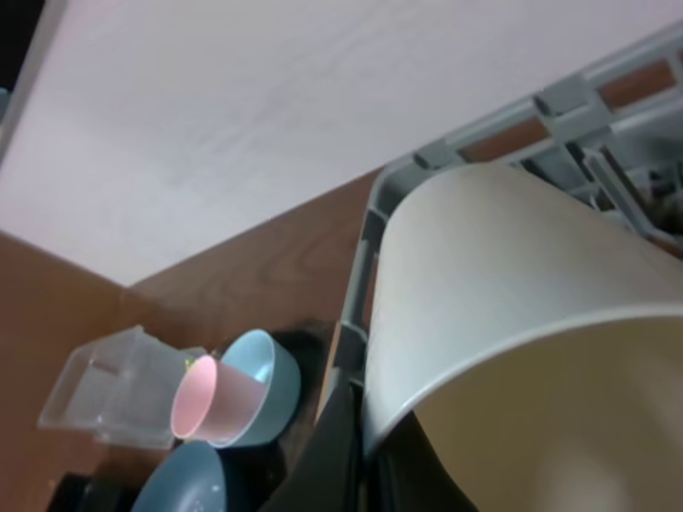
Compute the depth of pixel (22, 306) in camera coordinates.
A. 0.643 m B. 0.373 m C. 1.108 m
C
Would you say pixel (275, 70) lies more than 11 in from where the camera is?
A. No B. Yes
B
